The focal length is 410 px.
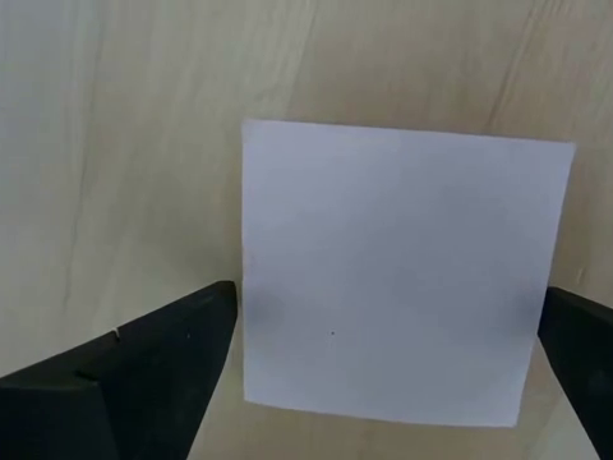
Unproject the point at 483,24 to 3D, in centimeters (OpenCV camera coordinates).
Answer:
(4.0, -4.6, 9.0)

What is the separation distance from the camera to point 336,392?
11.6 centimetres

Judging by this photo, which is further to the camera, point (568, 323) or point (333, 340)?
point (333, 340)

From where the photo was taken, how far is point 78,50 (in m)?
0.106

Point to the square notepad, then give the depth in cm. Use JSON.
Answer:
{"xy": [399, 267], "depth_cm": 10.3}

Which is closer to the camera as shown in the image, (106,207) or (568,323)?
(568,323)

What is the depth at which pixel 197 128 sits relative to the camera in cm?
10.7

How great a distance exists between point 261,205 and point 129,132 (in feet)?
0.126

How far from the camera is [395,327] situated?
108 mm

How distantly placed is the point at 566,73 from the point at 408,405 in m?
0.094

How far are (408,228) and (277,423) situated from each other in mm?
73

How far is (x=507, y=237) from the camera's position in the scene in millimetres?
96

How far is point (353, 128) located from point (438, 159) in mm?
21

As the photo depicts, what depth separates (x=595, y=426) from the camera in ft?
0.255

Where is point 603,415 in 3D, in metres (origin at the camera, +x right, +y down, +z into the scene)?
(0.059, 0.037, 0.076)

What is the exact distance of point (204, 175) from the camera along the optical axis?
0.109 metres

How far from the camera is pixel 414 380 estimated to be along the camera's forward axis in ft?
0.363

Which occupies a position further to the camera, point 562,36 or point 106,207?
point 106,207
